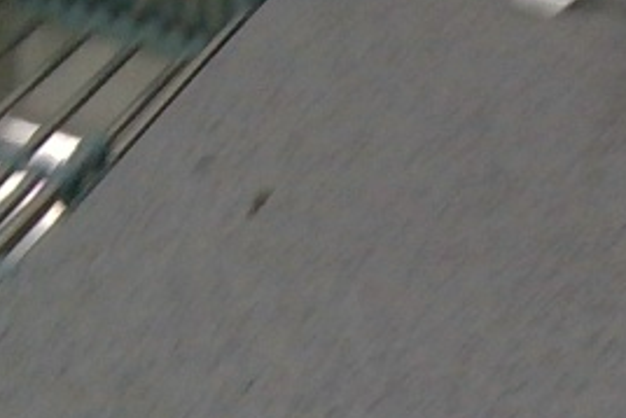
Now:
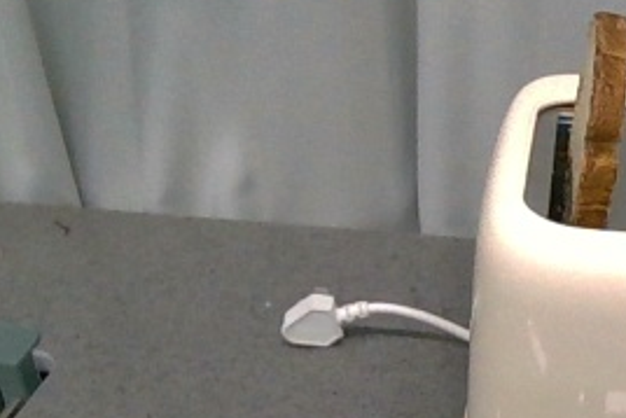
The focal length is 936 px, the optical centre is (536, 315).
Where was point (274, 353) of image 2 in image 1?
[502, 6]
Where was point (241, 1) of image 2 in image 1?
out of view
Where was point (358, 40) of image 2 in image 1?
out of view
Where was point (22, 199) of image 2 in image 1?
out of view
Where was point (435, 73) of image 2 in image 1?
out of view
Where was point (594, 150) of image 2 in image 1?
out of view
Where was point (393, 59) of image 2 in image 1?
out of view
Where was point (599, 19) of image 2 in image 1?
out of view
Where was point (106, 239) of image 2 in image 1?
out of view
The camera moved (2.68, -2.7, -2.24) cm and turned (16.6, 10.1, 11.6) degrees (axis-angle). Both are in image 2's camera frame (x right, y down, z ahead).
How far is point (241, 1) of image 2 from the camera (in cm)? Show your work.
Same point in image 1: out of view, so can't triangulate
Estimated depth ~ 63.4 cm
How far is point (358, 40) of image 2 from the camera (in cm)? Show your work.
Same point in image 1: out of view, so can't triangulate
Estimated depth ~ 64.5 cm
